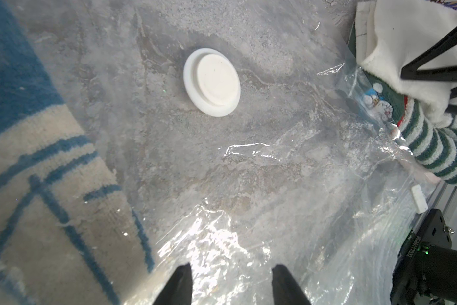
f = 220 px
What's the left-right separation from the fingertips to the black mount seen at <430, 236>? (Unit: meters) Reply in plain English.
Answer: 0.310 m to the right, approximately.
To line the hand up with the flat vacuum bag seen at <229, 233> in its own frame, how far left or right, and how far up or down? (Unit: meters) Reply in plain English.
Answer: Go 0.003 m to the left and 0.051 m down.
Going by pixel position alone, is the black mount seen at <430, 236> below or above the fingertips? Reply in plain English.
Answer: The black mount seen at <430, 236> appears above the fingertips in the picture.
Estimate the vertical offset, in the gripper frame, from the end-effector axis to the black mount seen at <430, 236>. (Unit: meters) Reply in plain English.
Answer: The up/down move of the end effector in its own frame that lines it up with the black mount seen at <430, 236> is 0.175 m down.
